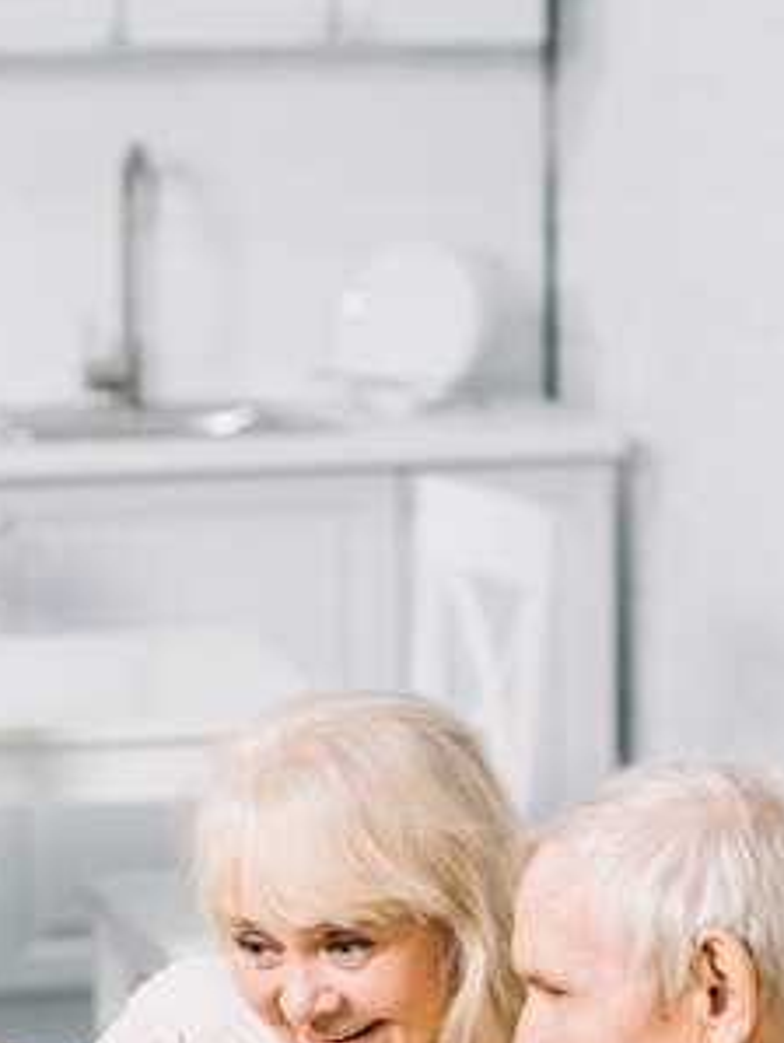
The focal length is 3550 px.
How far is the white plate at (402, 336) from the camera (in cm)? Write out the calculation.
Edges: (411, 240), (411, 411)
Real size ~ 27.9 cm
Size in pixels = 411 - 240 = 171 px
Distance from the camera = focal length * real size / size in pixels = 3550 * 27.9 / 171 = 579.2 cm
